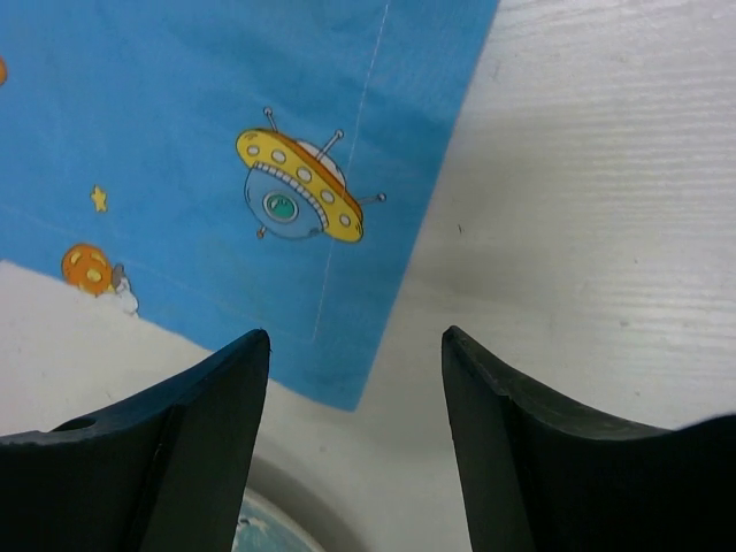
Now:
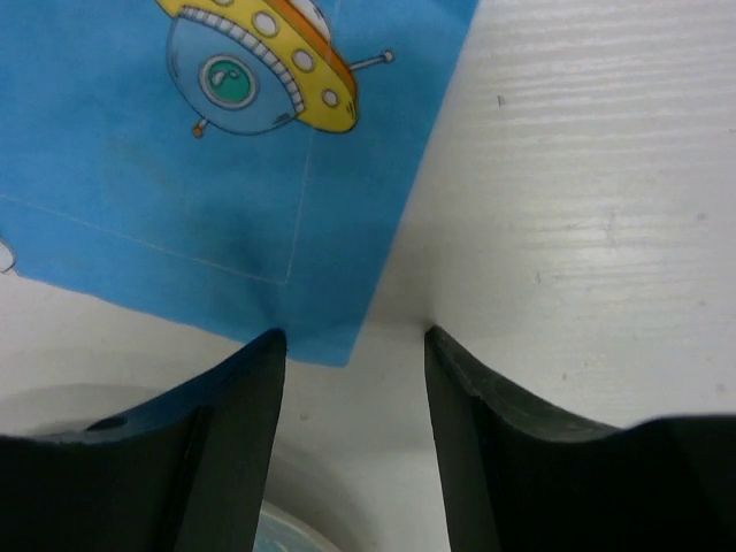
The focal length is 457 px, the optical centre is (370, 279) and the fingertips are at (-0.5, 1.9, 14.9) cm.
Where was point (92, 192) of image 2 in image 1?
[192, 267]
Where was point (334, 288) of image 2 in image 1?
[346, 350]
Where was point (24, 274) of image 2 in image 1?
[142, 316]
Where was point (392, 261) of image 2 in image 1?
[387, 337]
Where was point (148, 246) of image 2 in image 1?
[223, 306]
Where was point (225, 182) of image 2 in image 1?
[276, 268]
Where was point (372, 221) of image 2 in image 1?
[372, 304]
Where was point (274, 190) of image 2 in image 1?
[307, 276]
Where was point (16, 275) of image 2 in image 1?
[137, 317]
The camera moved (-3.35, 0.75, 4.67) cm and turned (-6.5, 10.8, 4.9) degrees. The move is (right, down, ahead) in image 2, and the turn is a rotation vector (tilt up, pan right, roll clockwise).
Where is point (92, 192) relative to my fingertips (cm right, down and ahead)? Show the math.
Match in image 1: (192, 267)
Lens distortion: small
Corrected for the turn = (192, 267) rotated by (6.5, -10.8, -4.9) degrees = (79, 232)
Parallax in y = 232 - 192 = 40 px
Pixels from centre = 232 - 279 = -47 px
Depth = (focal length · move down - pixels from centre · move ahead) / parallax = (457 · 0.75 - (-47) · 4.67) / 40 = (342.75 - (-219.49)) / 40 = 562.24 / 40 = 14.1 cm
Right of the camera = (x - centre x) · depth / focal length = (92 - 370) · 14.1 / 457 = -8.6 cm
Down from the camera = (y - centre y) · depth / focal length = (192 - 279) · 14.1 / 457 = -2.7 cm
From the fingertips = (right, down, depth) - fingertips = (-8.6, -2.7, 14.1) - (-0.5, 1.9, 14.9) = (-8.1, -4.6, -0.8) cm
Between the fingers? no
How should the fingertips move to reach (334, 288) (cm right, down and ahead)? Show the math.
Match in image 1: (346, 350)
Lens distortion: small
Corrected for the turn = (346, 350) rotated by (6.5, -10.8, -4.9) degrees = (263, 304)
Parallax in x = 263 - 334 = -71 px
Pixels from centre = 263 - 370 = -107 px
Depth = (focal length · move right - pixels from centre · move ahead) / parallax = (457 · (-3.35) - (-107) · 4.67) / (-71) = (-1530.95 - (-499.69)) / (-71) = -1031.26 / (-71) = 14.5 cm
Right of the camera = (x - centre x) · depth / focal length = (334 - 370) · 14.5 / 457 = -1.1 cm
Down from the camera = (y - centre y) · depth / focal length = (288 - 279) · 14.5 / 457 = 0.3 cm
From the fingertips = (right, down, depth) - fingertips = (-1.1, 0.3, 14.5) - (-0.5, 1.9, 14.9) = (-0.6, -1.6, -0.4) cm
Between the fingers? maybe
